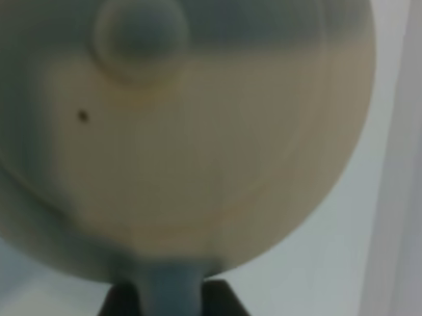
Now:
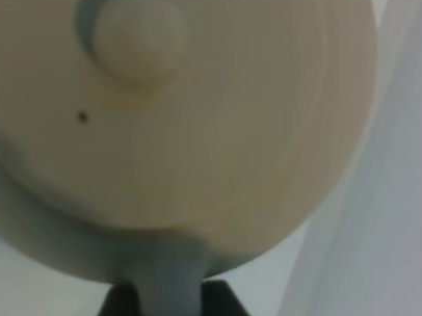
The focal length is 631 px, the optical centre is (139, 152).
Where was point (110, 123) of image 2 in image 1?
[97, 38]
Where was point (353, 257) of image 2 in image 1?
out of view
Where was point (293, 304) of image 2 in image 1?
[379, 259]
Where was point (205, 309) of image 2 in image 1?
on the gripper
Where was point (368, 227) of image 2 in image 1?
out of view
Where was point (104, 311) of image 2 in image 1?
on the gripper
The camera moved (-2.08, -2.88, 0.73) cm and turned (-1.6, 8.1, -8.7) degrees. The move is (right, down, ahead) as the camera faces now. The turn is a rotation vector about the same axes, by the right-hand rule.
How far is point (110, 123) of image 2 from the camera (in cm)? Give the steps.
Same point in image 1: (97, 38)
Lens distortion: small
Without the rotation = (97, 38) rotated by (1.6, -8.1, 8.7) degrees = (25, 6)
Disparity in y = 6 - 123 = -117 px
Pixels from centre = 6 - 152 = -146 px
Depth = (focal length * move down - pixels from centre * move ahead) / disparity = (631 * (-2.88) - (-146) * 0.73) / (-117) = (-1817.28 - (-106.58)) / (-117) = -1710.7 / (-117) = 14.6 cm
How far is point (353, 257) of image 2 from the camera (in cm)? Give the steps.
Same point in image 1: out of view, so can't triangulate
Depth by eye ~ 46.0 cm
